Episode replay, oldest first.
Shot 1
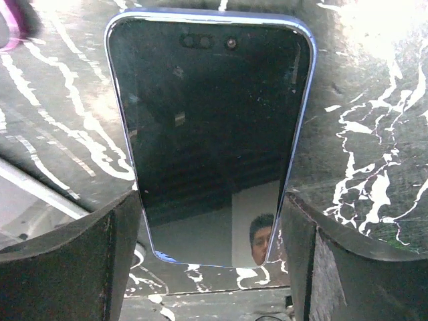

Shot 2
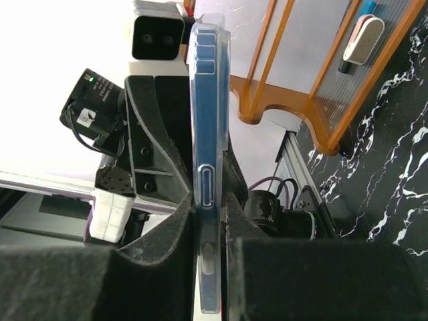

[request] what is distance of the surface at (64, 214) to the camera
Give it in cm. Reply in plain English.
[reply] I'd say 95.7 cm.
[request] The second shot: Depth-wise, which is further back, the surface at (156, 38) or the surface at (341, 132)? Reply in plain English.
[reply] the surface at (341, 132)
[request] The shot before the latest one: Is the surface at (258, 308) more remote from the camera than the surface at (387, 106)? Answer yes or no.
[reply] Yes.
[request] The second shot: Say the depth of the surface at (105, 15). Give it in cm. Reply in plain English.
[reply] Its depth is about 61.5 cm.
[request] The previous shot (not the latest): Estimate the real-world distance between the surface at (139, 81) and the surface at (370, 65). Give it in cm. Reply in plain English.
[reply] About 9.3 cm apart.
